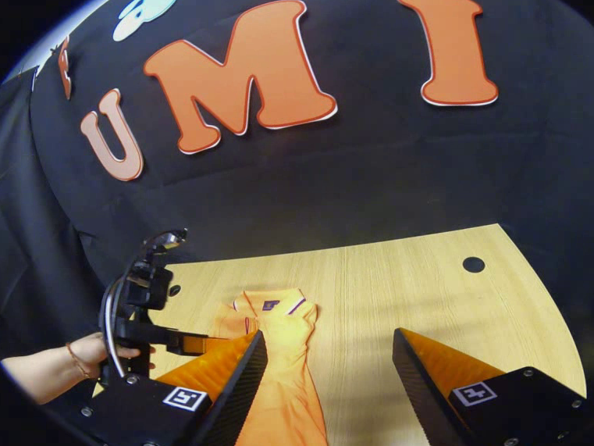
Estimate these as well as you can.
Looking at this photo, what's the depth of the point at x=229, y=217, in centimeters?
65.8 cm.
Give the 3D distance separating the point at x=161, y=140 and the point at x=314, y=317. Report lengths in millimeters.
Around 575 mm, point to point.
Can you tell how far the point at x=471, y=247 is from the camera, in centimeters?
That's 48.3 cm.
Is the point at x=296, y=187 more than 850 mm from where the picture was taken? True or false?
False
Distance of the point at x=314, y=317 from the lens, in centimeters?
46.7 cm.
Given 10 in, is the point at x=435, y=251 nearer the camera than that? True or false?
False
